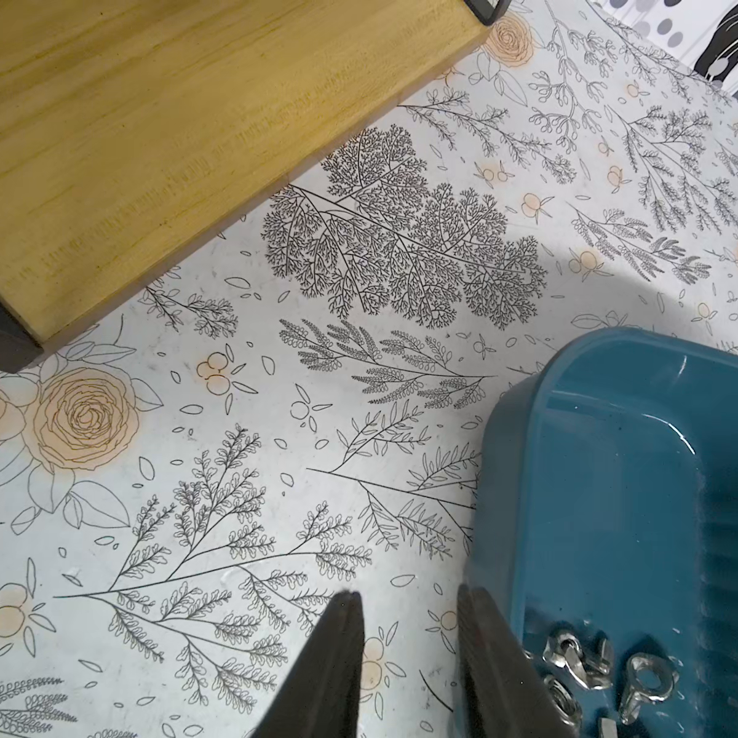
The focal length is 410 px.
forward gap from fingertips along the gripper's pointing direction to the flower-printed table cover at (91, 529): 5.6 centimetres
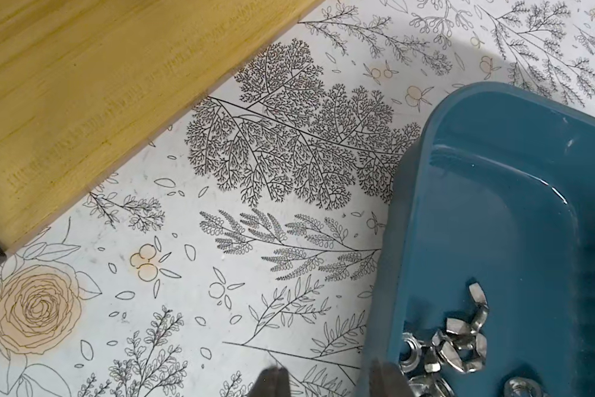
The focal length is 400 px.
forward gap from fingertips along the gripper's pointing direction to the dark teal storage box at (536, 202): 16.9 centimetres
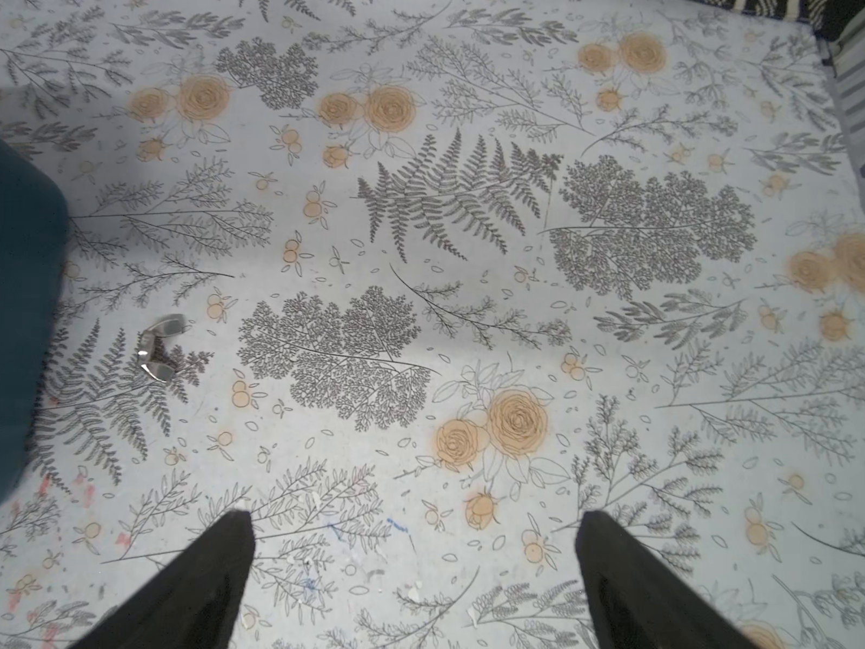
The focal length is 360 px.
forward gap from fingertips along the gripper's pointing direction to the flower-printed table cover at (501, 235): 20.0 centimetres
